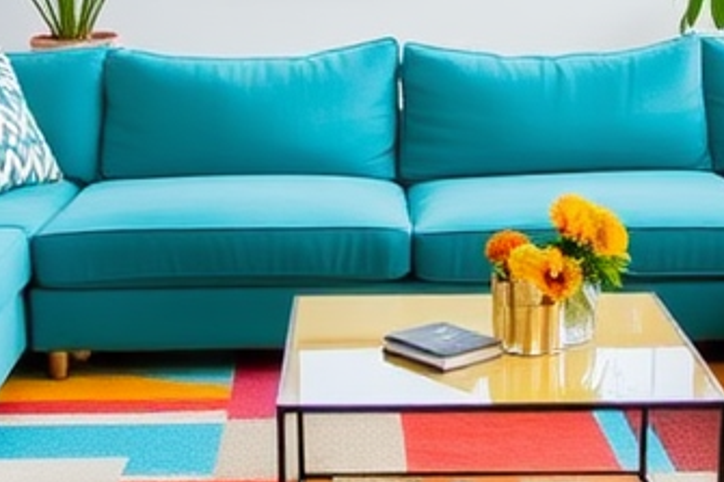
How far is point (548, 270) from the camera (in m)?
3.070
